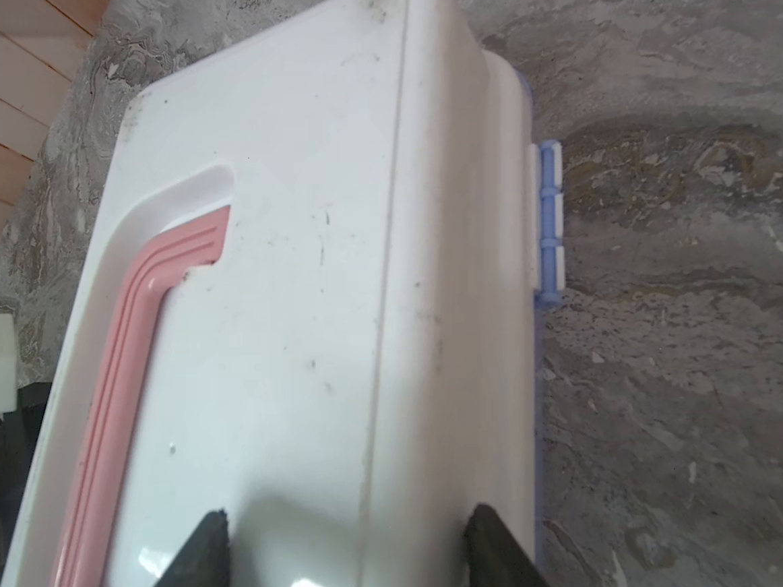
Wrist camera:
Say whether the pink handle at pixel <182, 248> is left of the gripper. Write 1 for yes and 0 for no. 1
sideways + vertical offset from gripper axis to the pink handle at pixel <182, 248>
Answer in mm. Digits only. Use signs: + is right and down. -47, -31
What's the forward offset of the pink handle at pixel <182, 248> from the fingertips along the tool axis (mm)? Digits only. 70
